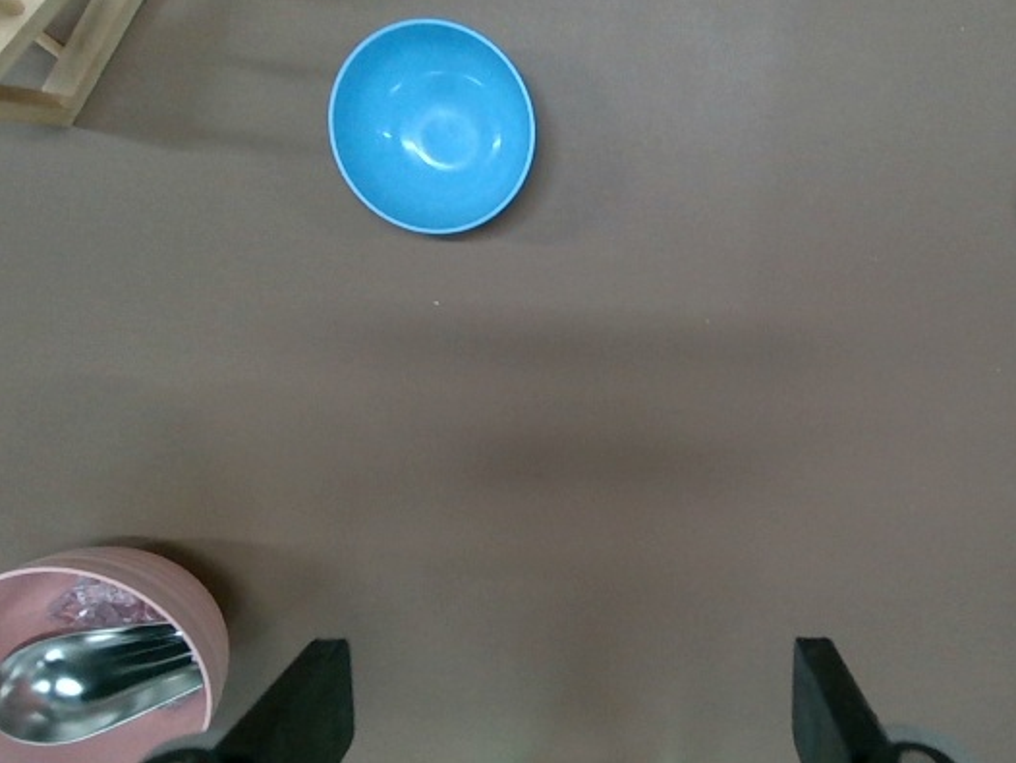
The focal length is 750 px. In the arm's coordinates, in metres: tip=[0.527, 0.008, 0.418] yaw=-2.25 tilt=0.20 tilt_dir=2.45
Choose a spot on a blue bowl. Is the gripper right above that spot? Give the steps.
Blue bowl: at (429, 107)
Where the gripper would land: (608, 294)
Gap right in the picture ≈ -0.119 m
Gap up in the picture ≈ 0.136 m
Picture right, in the arm's axes = (cos(yaw), sin(yaw)) = (cos(-2.25), sin(-2.25)) = (-0.628, -0.778)
Picture up, in the arm's axes = (-sin(yaw), cos(yaw)) = (0.778, -0.628)
Move = gap right * picture right + gap up * picture up = -0.119 * (-0.628, -0.778) + 0.136 * (0.778, -0.628) = (0.181, 0.007) m
New position = tip + move = (0.527, 0.008) + (0.181, 0.007) = (0.708, 0.015) m
Distance to move = sqrt(0.181^2 + 0.007^2) = 0.181 m
Lined up (within 0.02 m)? 0.181 >= 0.02, so no
